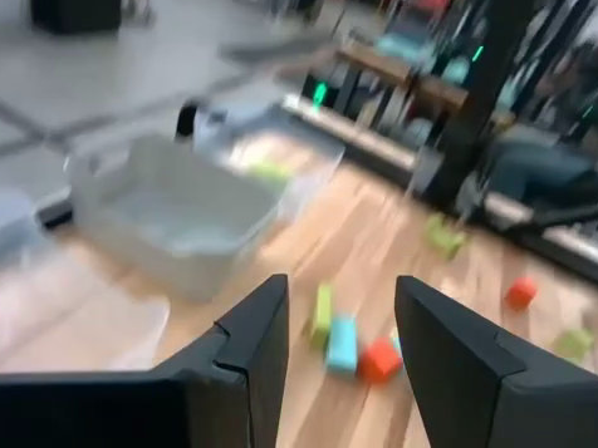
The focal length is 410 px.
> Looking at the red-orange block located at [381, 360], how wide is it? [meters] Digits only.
0.043
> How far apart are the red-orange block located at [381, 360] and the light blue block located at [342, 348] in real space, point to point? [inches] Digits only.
1.6
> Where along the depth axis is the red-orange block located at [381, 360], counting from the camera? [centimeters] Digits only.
39.2
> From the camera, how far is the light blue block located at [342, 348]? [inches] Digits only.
16.1
